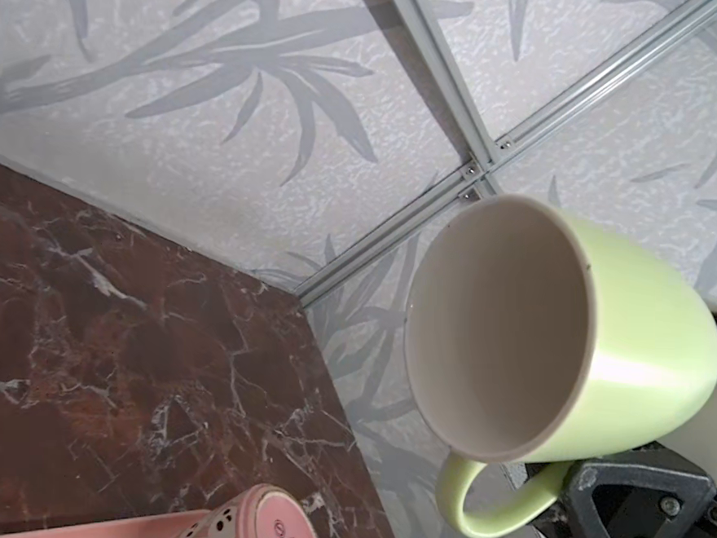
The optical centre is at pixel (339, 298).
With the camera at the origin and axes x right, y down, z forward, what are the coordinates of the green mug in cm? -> (7.1, 0.5, 15.0)
